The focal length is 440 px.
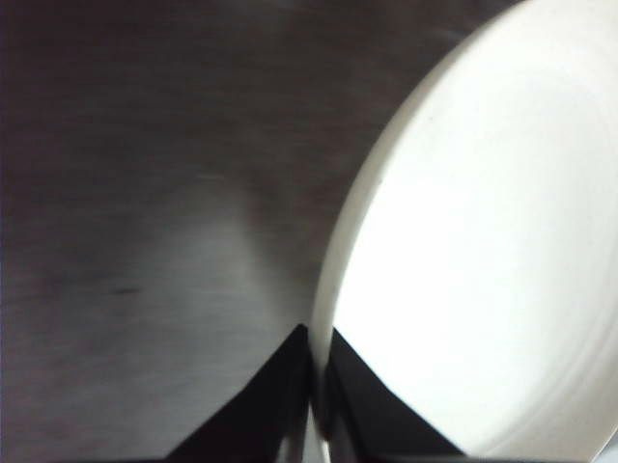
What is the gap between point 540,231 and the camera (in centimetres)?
18.1

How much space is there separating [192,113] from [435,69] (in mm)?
84

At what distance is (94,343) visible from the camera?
0.517ft

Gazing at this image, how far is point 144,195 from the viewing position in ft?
0.496

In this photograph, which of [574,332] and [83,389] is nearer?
[83,389]

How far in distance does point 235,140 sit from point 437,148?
7.2cm

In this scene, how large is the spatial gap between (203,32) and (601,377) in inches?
9.50

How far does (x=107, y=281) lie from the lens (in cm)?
15.4

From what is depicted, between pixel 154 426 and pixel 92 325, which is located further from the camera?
pixel 154 426

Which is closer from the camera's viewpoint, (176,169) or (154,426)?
(176,169)

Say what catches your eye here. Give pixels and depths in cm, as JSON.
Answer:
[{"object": "white plate", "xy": [483, 251], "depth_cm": 16.7}]

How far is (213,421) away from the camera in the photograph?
0.077 meters

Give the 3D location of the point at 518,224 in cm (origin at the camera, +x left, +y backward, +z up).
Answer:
(-7.9, -17.3, 0.3)

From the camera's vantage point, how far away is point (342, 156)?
0.183 metres

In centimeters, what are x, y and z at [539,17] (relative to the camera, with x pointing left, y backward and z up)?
(-6.3, -12.5, 6.1)

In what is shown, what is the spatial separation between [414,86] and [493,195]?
62 millimetres

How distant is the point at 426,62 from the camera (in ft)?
0.621

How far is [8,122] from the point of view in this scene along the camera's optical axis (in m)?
0.128
